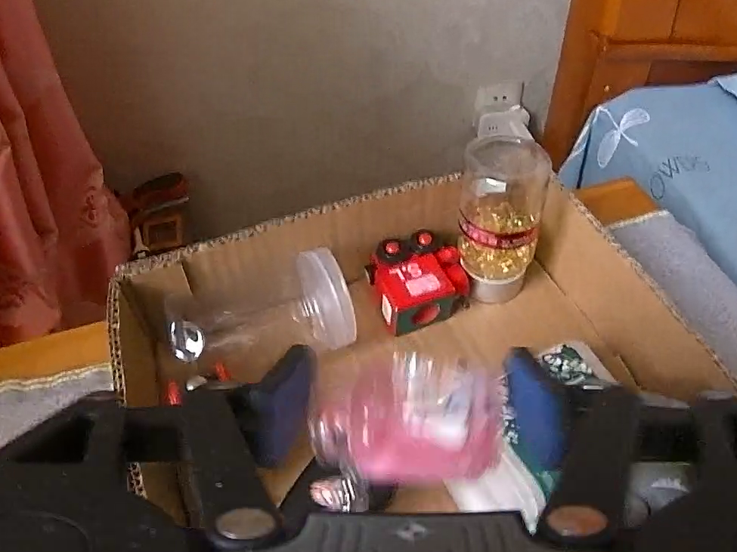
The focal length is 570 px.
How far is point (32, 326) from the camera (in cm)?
48.7
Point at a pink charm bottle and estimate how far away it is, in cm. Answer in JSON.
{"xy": [410, 432], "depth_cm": 12.6}
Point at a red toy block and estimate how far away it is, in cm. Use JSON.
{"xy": [418, 292], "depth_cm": 29.6}
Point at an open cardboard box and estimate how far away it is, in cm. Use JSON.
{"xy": [592, 292], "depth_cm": 30.5}
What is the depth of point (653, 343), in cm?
26.3
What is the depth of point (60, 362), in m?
0.286
